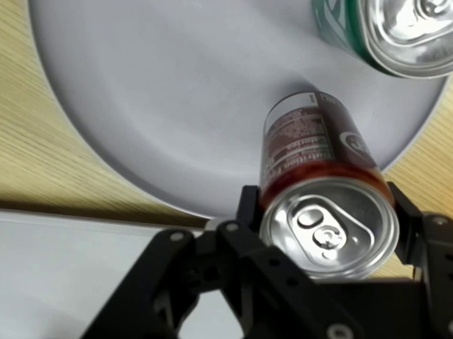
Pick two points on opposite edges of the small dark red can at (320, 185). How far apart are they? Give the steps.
Actual size ≈ 5.1 cm
Edges: (260, 185), (387, 185)
Size in the image = 387 - 260 = 127 px
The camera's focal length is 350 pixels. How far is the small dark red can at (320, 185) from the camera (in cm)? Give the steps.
Depth = focal length * actual size / size in the image = 350 * 5.1 / 127 = 14.1 cm
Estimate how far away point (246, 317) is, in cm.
10.7
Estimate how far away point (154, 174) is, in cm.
27.0
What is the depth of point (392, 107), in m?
0.235
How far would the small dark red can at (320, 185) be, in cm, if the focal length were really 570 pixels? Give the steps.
Depth = focal length * actual size / size in the image = 570 * 5.1 / 127 = 22.9 cm
